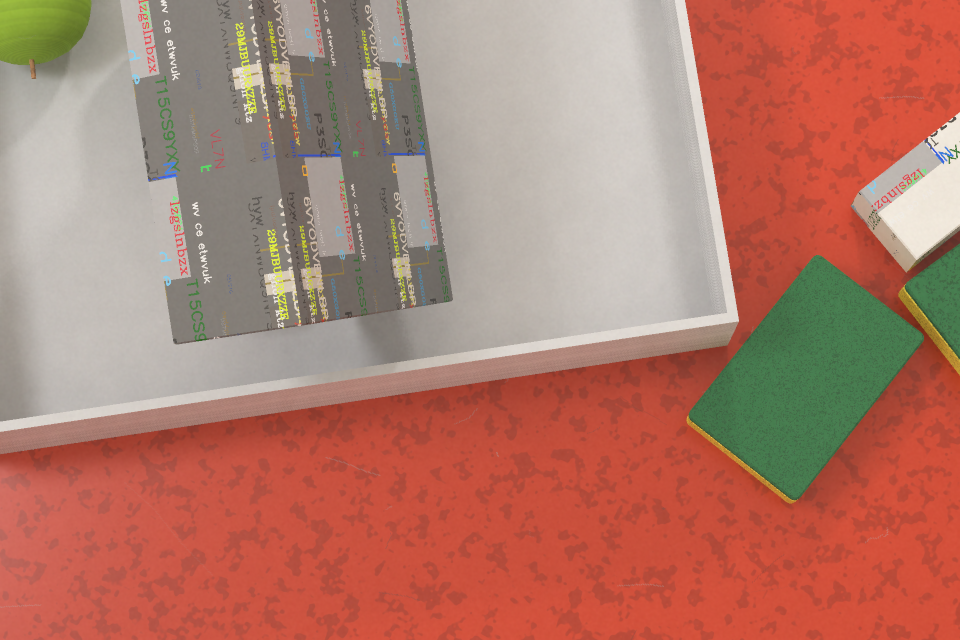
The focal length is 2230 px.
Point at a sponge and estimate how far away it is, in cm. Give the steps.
Position in the image: (804, 379)
Opposite edges: (738, 462), (870, 294)
Size in pixels = sqrt((870 - 738)^2 + (462 - 294)^2) = 214 px
Physical size ≈ 11.0 cm
Distance = focal length * physical size / size in pixels = 2230 * 11.0 / 214 = 114.6 cm
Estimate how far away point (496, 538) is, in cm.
115.5
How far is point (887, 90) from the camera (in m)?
1.189
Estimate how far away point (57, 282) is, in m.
1.183
